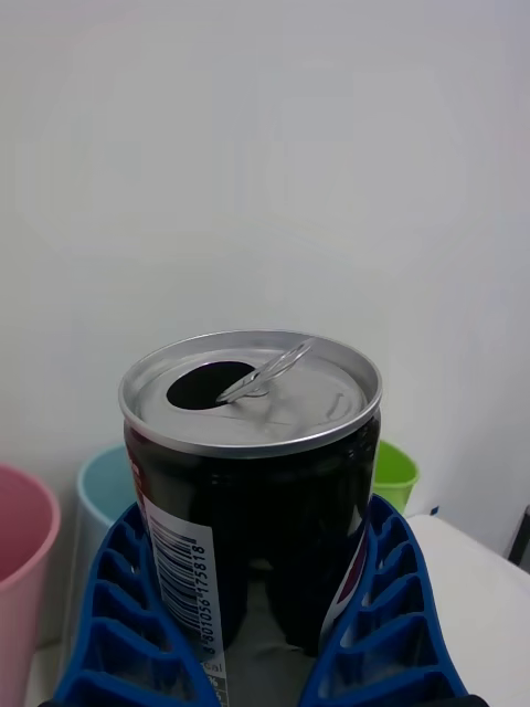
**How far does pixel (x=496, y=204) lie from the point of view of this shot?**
0.679 m

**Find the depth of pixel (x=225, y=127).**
0.392 m

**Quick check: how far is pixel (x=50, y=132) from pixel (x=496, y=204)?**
0.642 m

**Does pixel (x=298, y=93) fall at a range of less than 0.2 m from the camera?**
nope

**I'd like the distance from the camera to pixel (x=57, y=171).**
0.325 m

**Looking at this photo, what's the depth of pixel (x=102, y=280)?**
0.366 m

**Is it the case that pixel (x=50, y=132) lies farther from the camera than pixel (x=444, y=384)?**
nope

